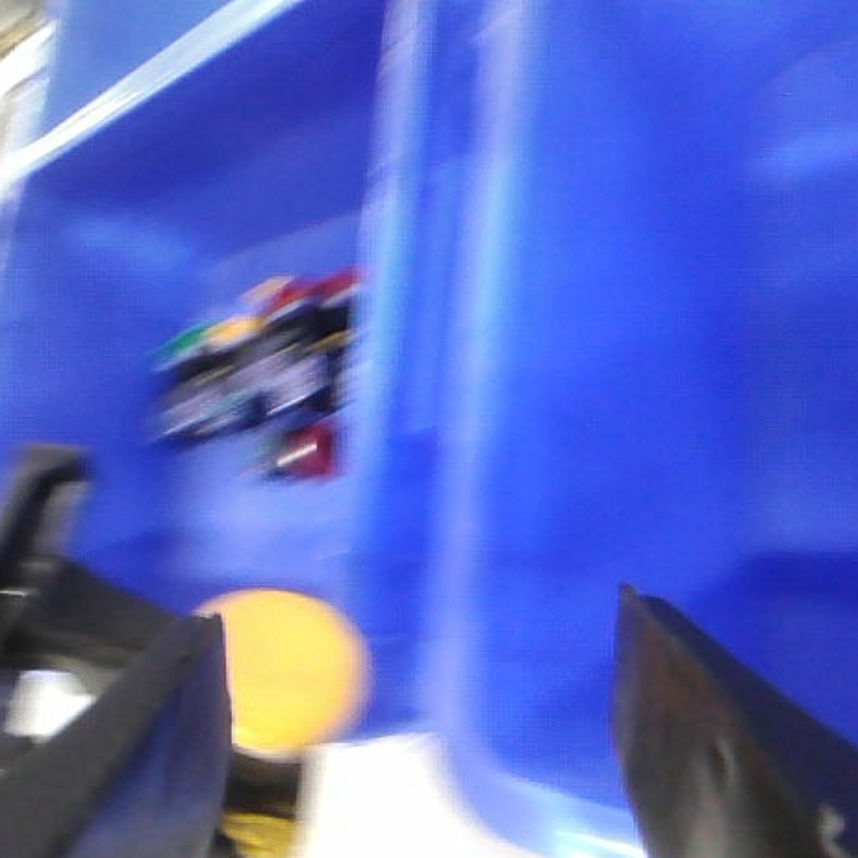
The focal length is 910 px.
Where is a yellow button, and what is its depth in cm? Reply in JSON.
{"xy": [299, 662], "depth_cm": 19.1}
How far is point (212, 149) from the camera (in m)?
0.535
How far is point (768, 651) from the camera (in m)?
0.330
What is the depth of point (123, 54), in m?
0.680
